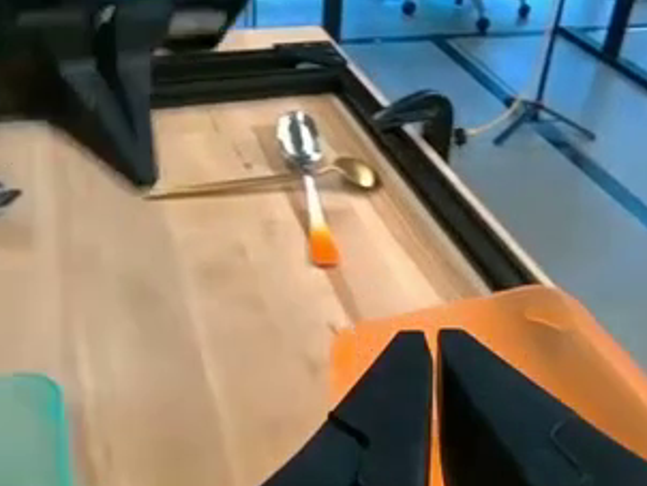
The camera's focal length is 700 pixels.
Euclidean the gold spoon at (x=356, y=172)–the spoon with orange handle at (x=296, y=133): 0.061 m.
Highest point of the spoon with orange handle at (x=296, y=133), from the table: 0.025 m.
